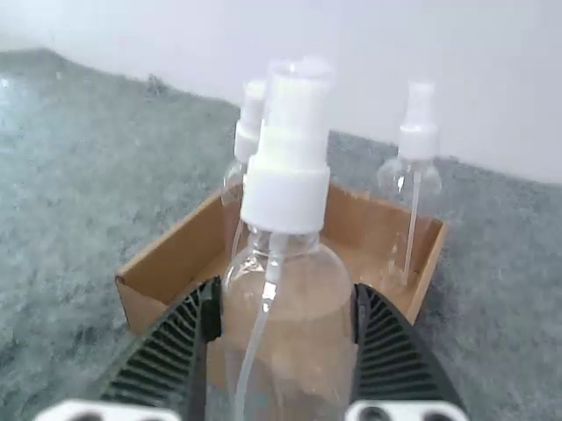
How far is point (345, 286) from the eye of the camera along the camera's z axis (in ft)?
0.397

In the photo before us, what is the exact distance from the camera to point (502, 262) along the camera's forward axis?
323mm

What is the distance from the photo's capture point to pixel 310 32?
17.82 inches

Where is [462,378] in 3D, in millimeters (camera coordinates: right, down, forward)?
(106, 103, 245)

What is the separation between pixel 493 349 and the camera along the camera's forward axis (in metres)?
0.261

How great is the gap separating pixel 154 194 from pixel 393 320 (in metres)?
0.319

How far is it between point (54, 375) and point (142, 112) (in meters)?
0.366

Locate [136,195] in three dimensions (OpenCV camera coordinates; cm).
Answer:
(-14.4, -1.5, 37.5)

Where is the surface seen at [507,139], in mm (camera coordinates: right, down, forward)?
(236, -78, 430)

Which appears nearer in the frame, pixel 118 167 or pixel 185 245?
pixel 185 245

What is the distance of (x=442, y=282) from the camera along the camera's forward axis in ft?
0.992

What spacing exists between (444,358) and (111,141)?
0.398 m

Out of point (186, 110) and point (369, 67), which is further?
point (186, 110)

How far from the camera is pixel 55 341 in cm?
24.8

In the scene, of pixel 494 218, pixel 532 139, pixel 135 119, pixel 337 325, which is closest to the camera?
pixel 337 325

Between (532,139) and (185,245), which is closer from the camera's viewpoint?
(185,245)

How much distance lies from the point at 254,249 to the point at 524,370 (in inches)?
9.01

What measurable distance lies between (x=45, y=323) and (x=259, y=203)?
0.231 meters

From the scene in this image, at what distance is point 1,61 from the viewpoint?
24.54 inches

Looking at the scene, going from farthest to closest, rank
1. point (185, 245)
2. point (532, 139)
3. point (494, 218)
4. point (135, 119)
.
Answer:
point (135, 119)
point (532, 139)
point (494, 218)
point (185, 245)

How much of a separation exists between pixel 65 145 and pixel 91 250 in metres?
0.183

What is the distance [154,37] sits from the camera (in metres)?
0.550

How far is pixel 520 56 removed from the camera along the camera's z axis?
1.243 ft
